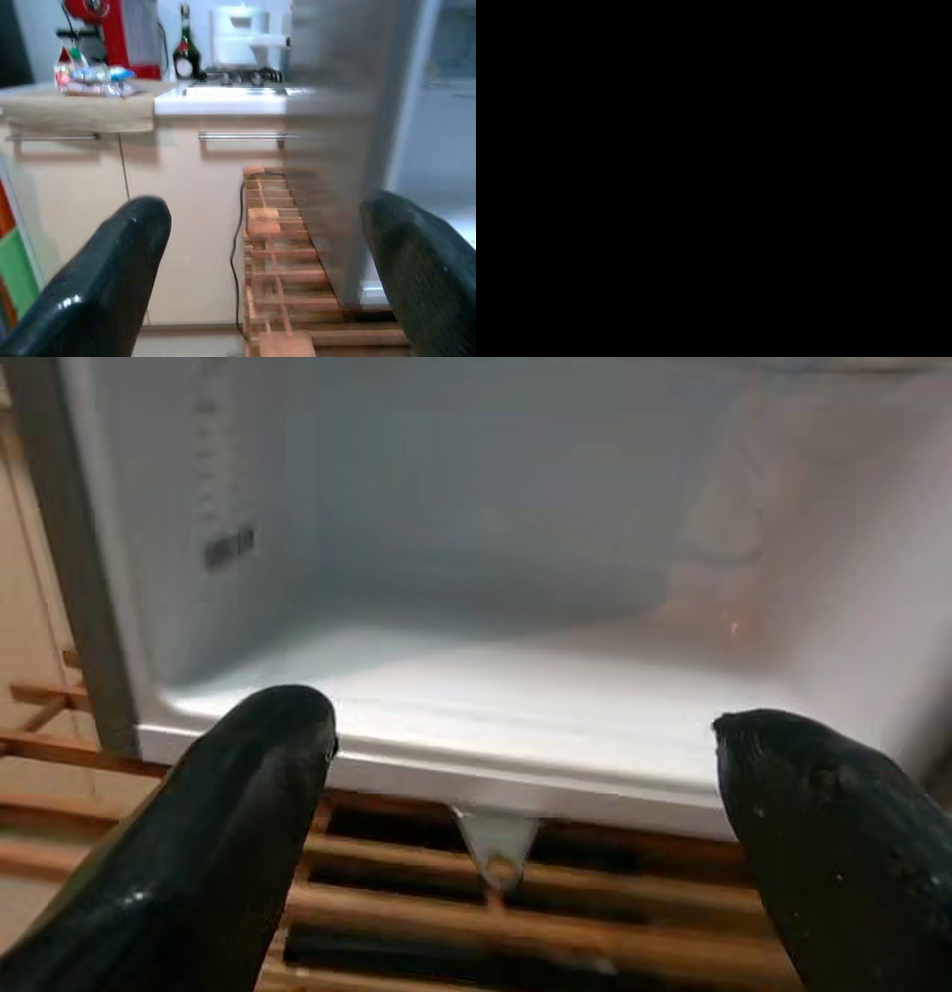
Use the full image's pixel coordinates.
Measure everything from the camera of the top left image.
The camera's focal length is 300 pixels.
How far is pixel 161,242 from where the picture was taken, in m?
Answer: 0.093 meters.
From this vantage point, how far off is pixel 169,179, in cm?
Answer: 74.4 centimeters.
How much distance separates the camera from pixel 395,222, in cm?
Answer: 8.0 centimeters.
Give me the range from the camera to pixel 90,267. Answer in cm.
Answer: 6.1 centimeters.
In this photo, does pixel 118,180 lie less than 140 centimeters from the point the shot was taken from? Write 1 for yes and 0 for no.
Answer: 1
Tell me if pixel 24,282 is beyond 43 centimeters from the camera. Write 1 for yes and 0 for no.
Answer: 1
